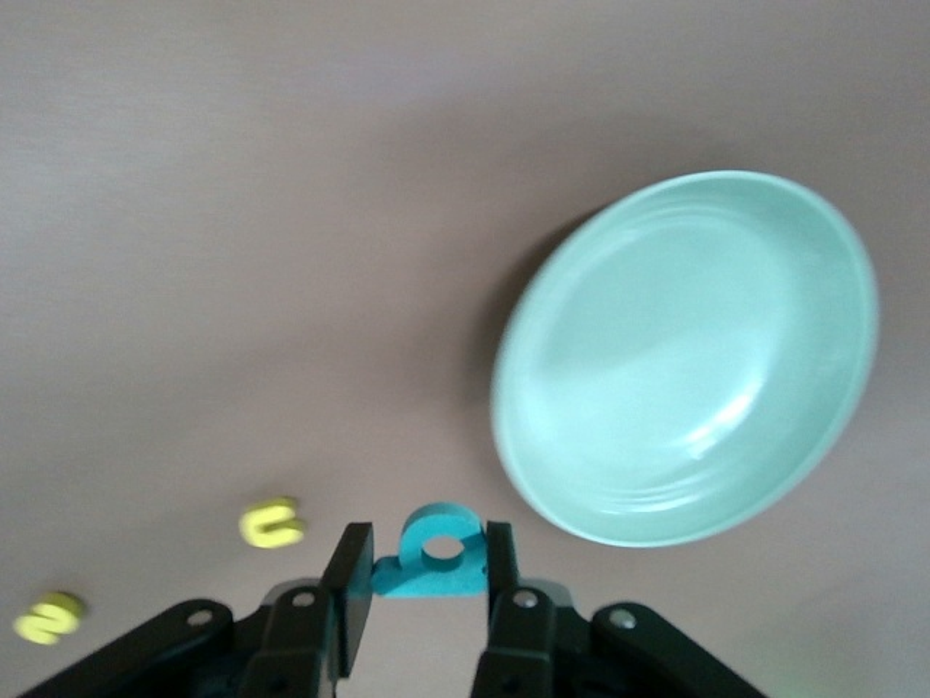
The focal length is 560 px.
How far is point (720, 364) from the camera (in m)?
0.300
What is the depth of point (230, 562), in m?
0.291
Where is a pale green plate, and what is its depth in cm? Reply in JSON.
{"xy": [683, 367], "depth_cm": 29.6}
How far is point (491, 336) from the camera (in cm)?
27.3
